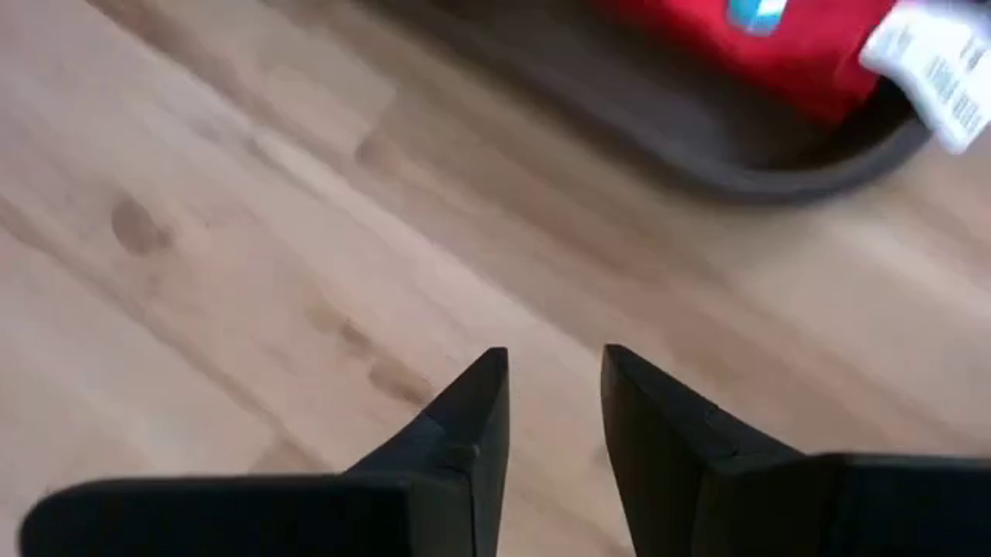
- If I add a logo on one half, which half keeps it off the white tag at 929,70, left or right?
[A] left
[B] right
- A
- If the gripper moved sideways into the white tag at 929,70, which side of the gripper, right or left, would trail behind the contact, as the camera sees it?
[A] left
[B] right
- A
